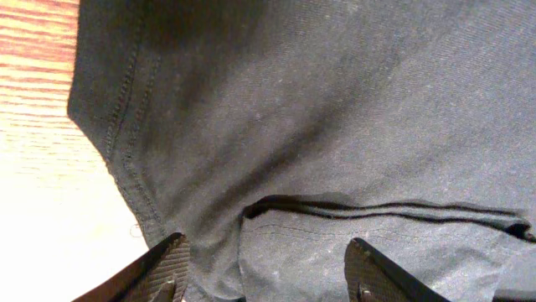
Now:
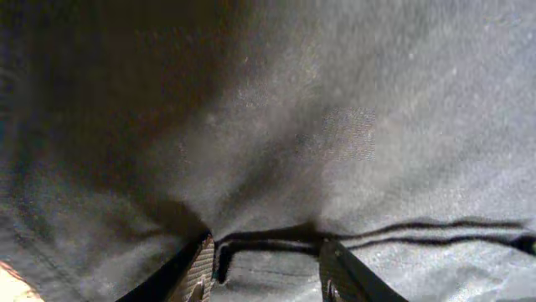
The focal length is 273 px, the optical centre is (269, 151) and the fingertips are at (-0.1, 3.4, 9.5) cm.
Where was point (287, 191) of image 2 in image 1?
[308, 169]
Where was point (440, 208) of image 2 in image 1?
[432, 192]
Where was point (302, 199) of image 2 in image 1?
[319, 175]
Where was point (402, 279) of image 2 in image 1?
[404, 252]
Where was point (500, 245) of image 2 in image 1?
[491, 228]
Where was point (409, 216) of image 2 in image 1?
[405, 196]
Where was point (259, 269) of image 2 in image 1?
[287, 226]
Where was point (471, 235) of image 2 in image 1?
[464, 217]
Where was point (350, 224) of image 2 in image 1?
[356, 198]
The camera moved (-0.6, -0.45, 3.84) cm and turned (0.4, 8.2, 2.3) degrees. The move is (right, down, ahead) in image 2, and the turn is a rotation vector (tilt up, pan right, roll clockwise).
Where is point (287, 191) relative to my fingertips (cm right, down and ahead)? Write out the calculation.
Match in image 1: (308, 169)
Lens distortion: small
With the camera's turn undone = (308, 169) rotated by (-0.4, -8.2, -2.3) degrees = (269, 170)
Disparity in y = 170 - 191 = -21 px
Pixels from centre = 170 - 151 = 19 px
Depth = (focal length * move down - pixels from centre * move ahead) / disparity = (273 * (-0.45) - 19 * 3.84) / (-21) = (-122.85 - 72.96) / (-21) = -195.81 / (-21) = 9.3 cm
Right of the camera = (x - centre x) * depth / focal length = (287 - 269) * 9.3 / 273 = 0.6 cm
Down from the camera = (y - centre y) * depth / focal length = (191 - 151) * 9.3 / 273 = 1.4 cm
From the fingertips = (right, down, depth) - fingertips = (0.6, 1.4, 9.3) - (-0.1, 3.4, 9.5) = (0.7, -2.0, -0.2) cm
Between the fingers? no
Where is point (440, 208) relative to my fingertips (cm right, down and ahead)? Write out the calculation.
Match in image 1: (432, 192)
Lens distortion: small
With the camera's turn undone = (432, 192) rotated by (-0.4, -8.2, -2.3) degrees = (384, 186)
Disparity in x = 384 - 440 = -56 px
Pixels from centre = 384 - 269 = 115 px
Depth = (focal length * move right - pixels from centre * move ahead) / disparity = (273 * (-0.6) - 115 * 3.84) / (-56) = (-163.8 - 441.6) / (-56) = -605.4 / (-56) = 10.8 cm
Right of the camera = (x - centre x) * depth / focal length = (440 - 269) * 10.8 / 273 = 6.8 cm
Down from the camera = (y - centre y) * depth / focal length = (208 - 151) * 10.8 / 273 = 2.3 cm
From the fingertips = (right, down, depth) - fingertips = (6.8, 2.3, 10.8) - (-0.1, 3.4, 9.5) = (6.9, -1.1, 1.3) cm
Between the fingers? no
